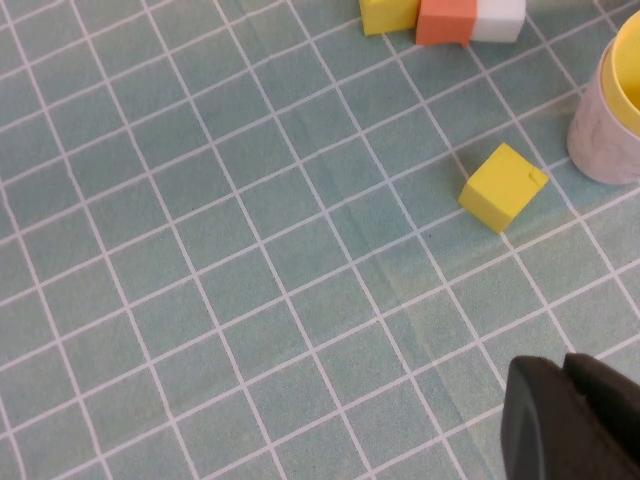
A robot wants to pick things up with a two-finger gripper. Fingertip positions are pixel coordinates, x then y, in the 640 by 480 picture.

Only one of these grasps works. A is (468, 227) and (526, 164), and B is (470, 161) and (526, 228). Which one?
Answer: B

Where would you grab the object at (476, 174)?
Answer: [[461, 168], [534, 223]]

